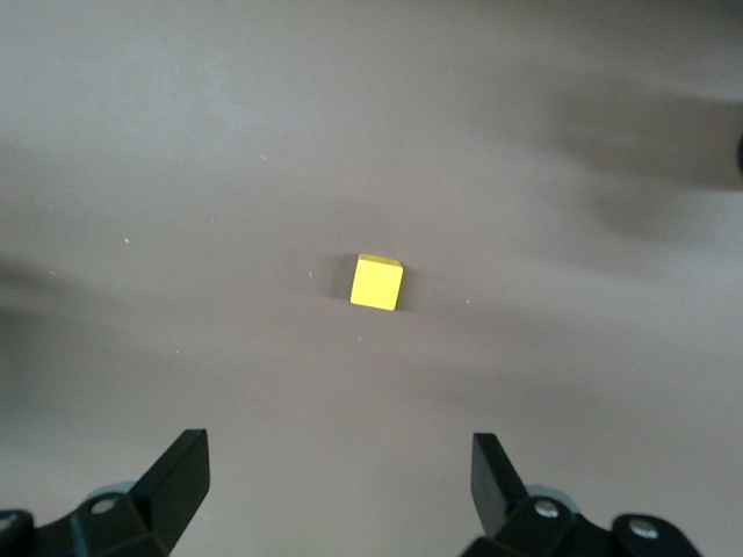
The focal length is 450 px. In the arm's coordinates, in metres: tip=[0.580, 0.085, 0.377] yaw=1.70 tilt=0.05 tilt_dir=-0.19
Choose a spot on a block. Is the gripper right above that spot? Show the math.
Block: at (376, 281)
Where the gripper would land: (365, 286)
Gap right in the image ≈ 0.012 m
Gap up in the image ≈ 0.007 m
Image right, in the arm's axes = (cos(yaw), sin(yaw)) = (cos(1.70), sin(1.70)) = (-0.129, 0.992)
Image up, in the arm's axes = (-sin(yaw), cos(yaw)) = (-0.992, -0.129)
Move = gap right · image right + gap up · image up = 0.012 · (-0.129, 0.992) + 0.007 · (-0.992, -0.129) = (-0.008, 0.011) m
New position = tip + move = (0.580, 0.085) + (-0.008, 0.011) = (0.572, 0.096) m
Distance to move = √((-0.008)² + 0.011²) = 0.014 m
Lined up (within 0.02 m)? 0.014 < 0.02, so yes
